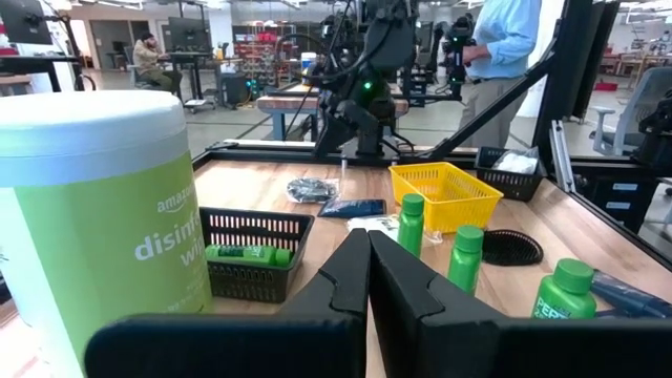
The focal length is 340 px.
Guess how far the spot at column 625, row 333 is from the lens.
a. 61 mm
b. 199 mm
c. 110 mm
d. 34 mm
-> d.
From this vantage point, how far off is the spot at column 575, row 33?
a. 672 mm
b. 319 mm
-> a.
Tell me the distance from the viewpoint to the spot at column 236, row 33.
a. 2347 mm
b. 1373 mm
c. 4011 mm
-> c.
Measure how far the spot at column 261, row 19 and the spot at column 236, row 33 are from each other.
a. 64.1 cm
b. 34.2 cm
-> b.
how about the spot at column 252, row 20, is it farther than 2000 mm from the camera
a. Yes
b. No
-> a.
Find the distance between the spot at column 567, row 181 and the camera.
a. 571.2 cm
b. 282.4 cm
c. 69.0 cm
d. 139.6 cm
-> c.
